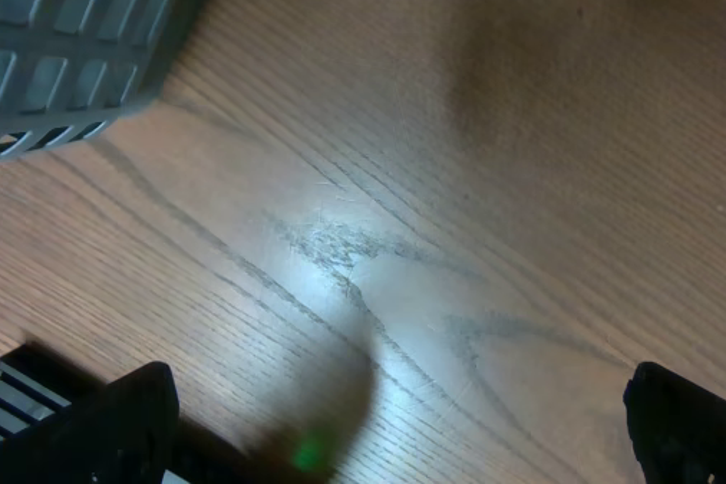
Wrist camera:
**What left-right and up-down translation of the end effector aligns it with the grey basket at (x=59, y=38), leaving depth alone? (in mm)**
Left by 115 millimeters / up by 61 millimeters

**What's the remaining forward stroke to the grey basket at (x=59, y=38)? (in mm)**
About 99 millimeters

